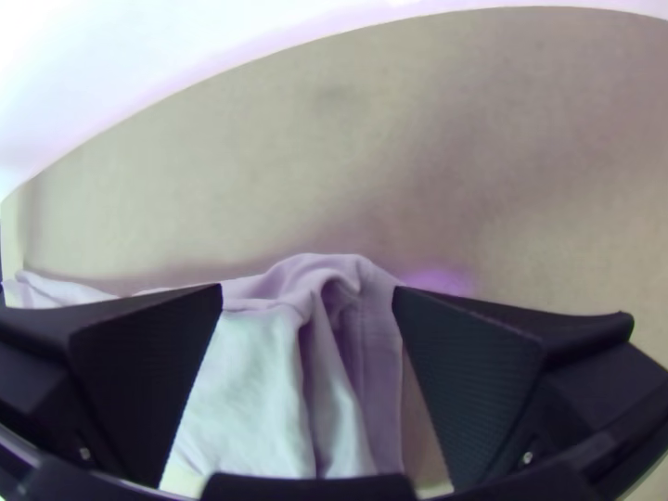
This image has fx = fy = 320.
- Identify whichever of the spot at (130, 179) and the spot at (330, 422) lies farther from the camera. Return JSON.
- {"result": "spot at (130, 179)"}
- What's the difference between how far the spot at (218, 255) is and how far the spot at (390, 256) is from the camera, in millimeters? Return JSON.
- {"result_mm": 37}
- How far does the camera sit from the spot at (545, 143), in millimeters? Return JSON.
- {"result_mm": 119}
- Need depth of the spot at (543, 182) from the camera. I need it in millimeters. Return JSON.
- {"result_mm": 121}
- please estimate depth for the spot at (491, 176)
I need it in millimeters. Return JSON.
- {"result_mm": 130}
